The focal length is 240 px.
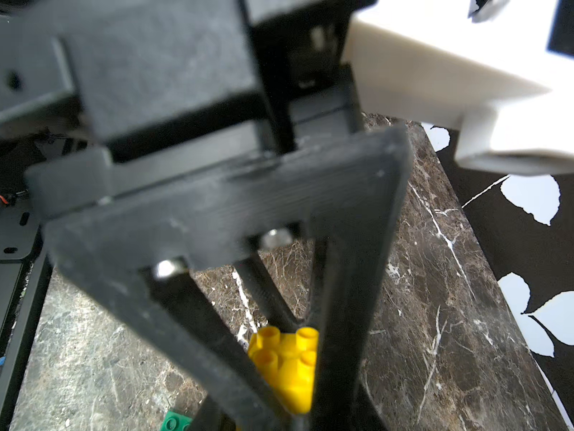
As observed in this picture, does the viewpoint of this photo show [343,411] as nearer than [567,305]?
Yes

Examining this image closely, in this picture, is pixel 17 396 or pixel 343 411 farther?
pixel 17 396

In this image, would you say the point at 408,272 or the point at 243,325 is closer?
the point at 243,325

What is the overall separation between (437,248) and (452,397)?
22.6 cm

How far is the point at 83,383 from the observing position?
228mm

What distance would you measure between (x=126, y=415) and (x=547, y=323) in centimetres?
65.7

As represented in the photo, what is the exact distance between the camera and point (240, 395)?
0.055 meters

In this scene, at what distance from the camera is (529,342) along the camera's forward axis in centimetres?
45.4

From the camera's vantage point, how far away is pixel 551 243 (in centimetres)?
43.3

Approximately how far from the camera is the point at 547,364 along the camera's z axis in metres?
0.432

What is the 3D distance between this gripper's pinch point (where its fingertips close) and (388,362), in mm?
312

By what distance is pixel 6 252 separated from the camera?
25.1 cm

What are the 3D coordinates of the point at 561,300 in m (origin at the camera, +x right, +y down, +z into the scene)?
(0.473, 0.137, 0.419)

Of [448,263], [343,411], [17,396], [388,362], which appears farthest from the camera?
[448,263]

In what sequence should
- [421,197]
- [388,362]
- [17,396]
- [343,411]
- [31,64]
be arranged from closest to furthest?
[31,64] → [343,411] → [17,396] → [388,362] → [421,197]

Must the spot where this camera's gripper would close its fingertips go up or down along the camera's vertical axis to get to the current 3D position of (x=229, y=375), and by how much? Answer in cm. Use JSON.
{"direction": "up", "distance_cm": 1.9}

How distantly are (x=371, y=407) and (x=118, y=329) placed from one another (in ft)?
0.947

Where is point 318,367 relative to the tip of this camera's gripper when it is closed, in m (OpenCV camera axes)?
(0.008, -0.021, -0.040)

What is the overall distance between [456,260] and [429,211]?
10.0 centimetres

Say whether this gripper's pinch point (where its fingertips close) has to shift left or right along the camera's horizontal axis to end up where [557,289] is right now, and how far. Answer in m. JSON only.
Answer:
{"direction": "right", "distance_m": 0.473}

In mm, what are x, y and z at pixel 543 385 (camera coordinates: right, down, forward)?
(427, 264, 400)

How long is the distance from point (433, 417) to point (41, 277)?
0.505m

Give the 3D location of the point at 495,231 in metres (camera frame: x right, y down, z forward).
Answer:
(0.438, 0.032, 0.512)

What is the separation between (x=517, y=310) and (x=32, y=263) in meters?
0.773

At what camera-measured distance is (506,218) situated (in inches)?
19.46

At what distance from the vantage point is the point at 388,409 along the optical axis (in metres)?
0.307

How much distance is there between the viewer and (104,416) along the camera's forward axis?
0.222 m
